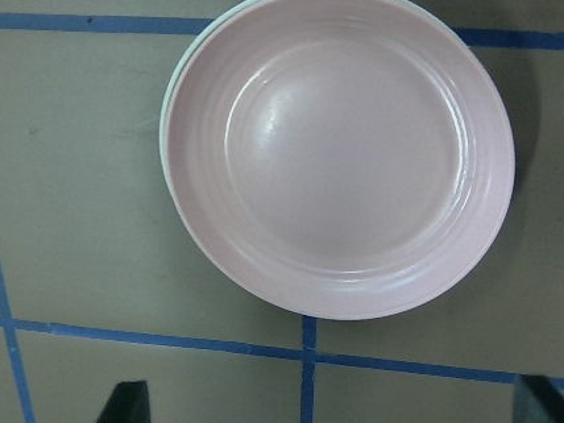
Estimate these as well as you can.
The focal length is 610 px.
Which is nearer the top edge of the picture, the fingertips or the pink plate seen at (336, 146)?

The pink plate seen at (336, 146)

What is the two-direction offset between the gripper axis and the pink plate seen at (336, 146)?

0.8 inches right, then 2.0 inches up

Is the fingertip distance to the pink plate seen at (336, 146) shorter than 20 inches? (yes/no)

Yes

